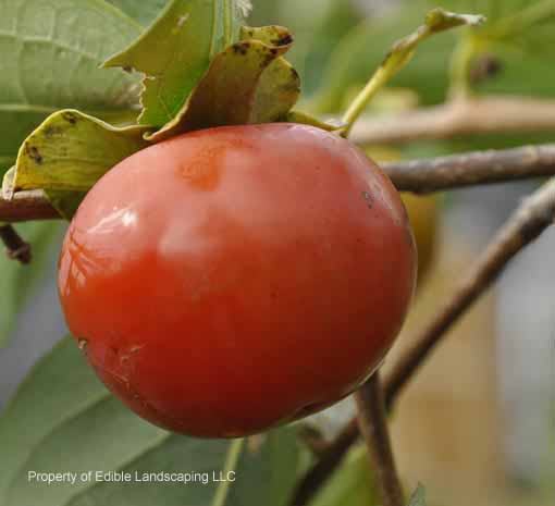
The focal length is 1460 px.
The span of the orange-red persimmon near x=238, y=278 from edge to edge is 0.07m.
Seen from the camera, the orange-red persimmon near x=238, y=278 lies at a depth of 0.28m.
